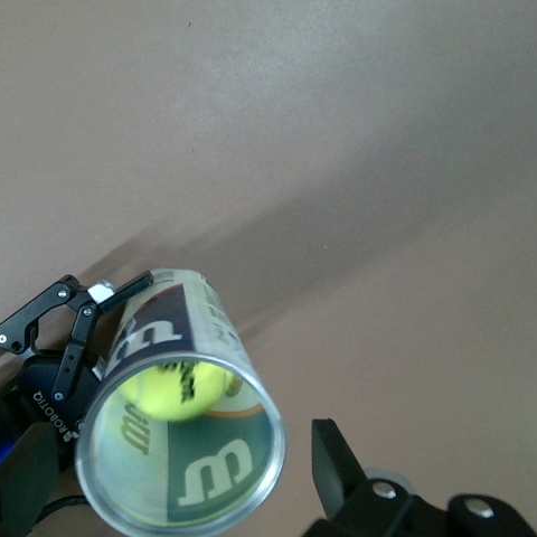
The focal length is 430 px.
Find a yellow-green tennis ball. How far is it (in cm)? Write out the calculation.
Position in the image: (172, 391)
Endpoints: (125, 397), (229, 385)
Size in the image = √((229 - 125)² + (397 - 385)²) = 105 px
Actual size ≈ 5.3 cm
Depth = focal length × actual size / size in the image = 430 × 5.3 / 105 = 21.7 cm
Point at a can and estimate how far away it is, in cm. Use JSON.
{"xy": [195, 476], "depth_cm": 19.4}
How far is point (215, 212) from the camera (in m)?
0.349
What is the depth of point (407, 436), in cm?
40.7
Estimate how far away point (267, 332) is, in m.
0.372
